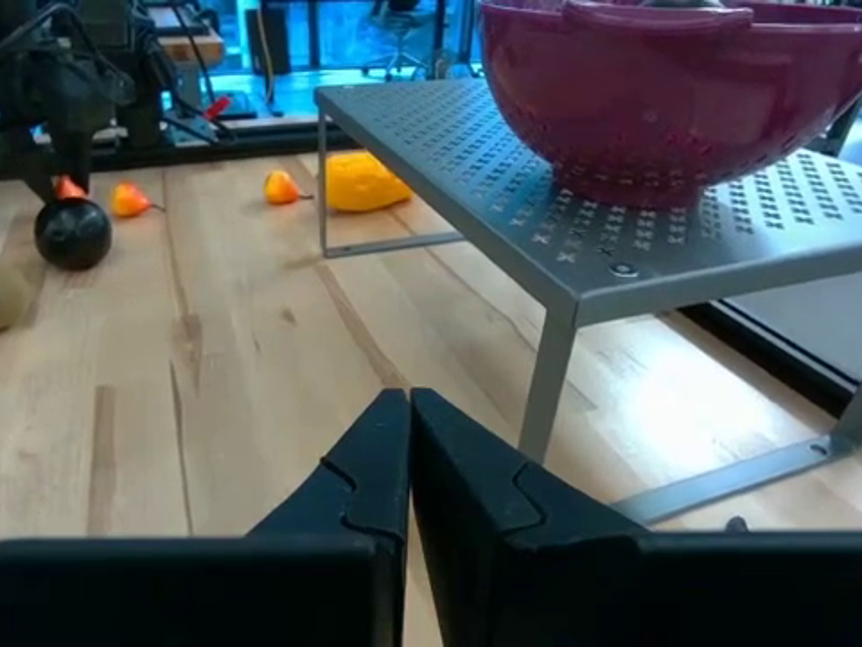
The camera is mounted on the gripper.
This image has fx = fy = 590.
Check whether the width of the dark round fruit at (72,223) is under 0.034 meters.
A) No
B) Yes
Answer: A)
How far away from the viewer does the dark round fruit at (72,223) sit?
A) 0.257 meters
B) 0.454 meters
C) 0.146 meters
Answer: B)
